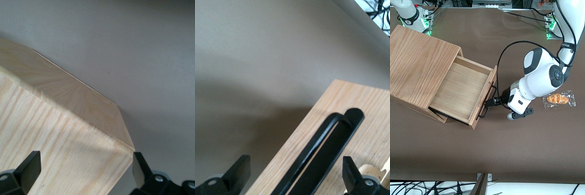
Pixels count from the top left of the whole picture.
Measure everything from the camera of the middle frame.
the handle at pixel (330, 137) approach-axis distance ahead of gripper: 14 millimeters
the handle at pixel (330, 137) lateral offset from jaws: 39 millimeters right
